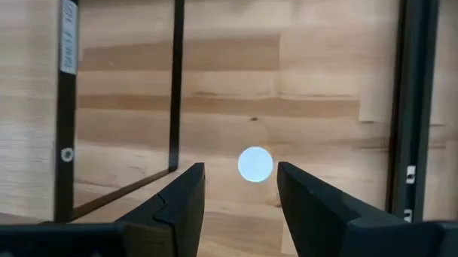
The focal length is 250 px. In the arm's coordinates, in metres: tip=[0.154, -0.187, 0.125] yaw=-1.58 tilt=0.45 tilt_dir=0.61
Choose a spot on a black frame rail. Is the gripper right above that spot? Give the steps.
Black frame rail: at (411, 163)
Spot straight below the gripper: (269, 149)
Gap right in the picture ≈ 0.117 m
Gap up in the picture ≈ -0.008 m
Picture right, in the arm's axes = (cos(yaw), sin(yaw)) = (cos(-1.58), sin(-1.58)) = (-0.009, -1.000)
Picture up, in the arm's axes = (-sin(yaw), cos(yaw)) = (1.000, -0.009)
Move = gap right × picture right + gap up × picture up = 0.117 × (-0.009, -1.000) + (-0.008) × (1.000, -0.009) = (-0.009, -0.117) m
Target = tip + move = (0.154, -0.187) + (-0.009, -0.117) = (0.145, -0.304) m
Distance to move = √((-0.009)² + (-0.117)²) = 0.117 m
Lined up (within 0.02 m)? 0.117 ≥ 0.02, so no
